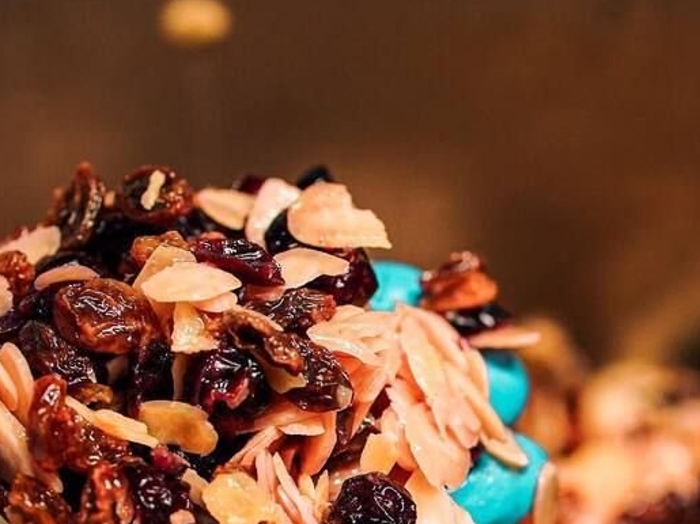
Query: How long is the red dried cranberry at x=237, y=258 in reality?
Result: About 1.4 centimeters.
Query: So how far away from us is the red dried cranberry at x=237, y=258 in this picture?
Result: About 28.6 centimeters.
